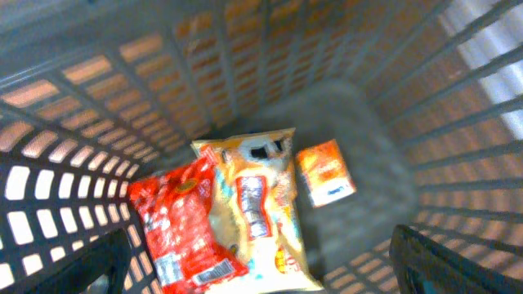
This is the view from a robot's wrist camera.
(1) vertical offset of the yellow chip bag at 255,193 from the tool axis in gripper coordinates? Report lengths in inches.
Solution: Down: 5 inches.
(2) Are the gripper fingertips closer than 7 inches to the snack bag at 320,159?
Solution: no
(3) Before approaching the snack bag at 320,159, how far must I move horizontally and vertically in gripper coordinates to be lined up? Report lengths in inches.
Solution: Right: 3 inches and down: 4 inches.
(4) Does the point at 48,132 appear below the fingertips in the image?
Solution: No.
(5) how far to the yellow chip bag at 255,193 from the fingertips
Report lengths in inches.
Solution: 9 inches.
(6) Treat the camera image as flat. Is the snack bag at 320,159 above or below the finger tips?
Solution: Above.
